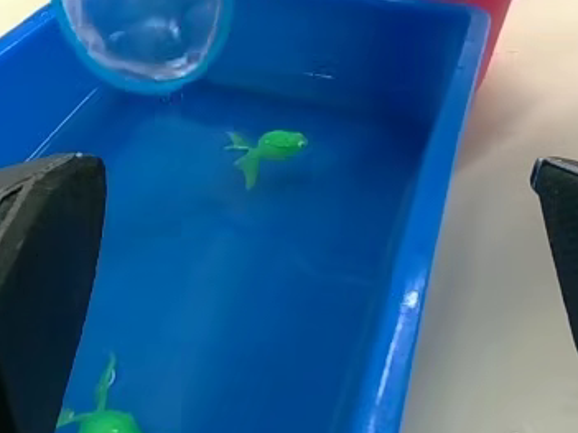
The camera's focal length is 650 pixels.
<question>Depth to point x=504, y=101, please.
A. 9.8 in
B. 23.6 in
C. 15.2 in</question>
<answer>C</answer>
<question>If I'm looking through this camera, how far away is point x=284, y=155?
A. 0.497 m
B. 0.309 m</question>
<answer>B</answer>
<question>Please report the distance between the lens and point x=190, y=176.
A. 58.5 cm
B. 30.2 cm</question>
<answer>B</answer>
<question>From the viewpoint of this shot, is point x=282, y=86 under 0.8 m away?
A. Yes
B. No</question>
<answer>A</answer>
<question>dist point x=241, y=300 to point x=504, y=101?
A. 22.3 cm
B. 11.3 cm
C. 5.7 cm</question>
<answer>A</answer>
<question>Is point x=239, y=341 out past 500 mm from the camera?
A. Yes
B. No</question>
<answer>B</answer>
